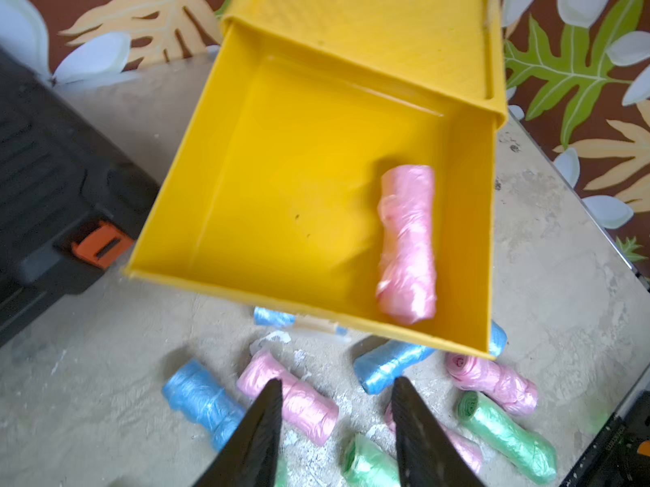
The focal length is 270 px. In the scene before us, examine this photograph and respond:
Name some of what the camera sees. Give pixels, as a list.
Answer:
- pink roll [287,395]

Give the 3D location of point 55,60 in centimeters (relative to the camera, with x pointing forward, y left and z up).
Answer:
(37.5, 35.2, 22.6)

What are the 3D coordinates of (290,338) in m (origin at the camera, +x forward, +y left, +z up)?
(0.322, 0.039, -0.103)

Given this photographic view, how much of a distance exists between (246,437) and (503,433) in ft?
1.128

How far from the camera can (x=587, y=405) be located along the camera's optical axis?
1.146ft

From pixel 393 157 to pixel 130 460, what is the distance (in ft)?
1.156

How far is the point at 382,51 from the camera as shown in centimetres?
17.3

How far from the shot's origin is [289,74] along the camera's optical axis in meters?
0.233

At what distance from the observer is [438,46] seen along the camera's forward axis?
18.4 centimetres

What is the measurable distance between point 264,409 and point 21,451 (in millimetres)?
334

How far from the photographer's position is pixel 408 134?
0.759 ft

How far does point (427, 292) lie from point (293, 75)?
7.78 inches

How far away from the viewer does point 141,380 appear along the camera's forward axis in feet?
0.946

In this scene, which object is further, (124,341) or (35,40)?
(35,40)

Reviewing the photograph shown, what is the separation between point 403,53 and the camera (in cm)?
17.7

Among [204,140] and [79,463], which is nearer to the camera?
[204,140]

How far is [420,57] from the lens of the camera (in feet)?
0.582

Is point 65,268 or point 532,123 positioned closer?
point 65,268
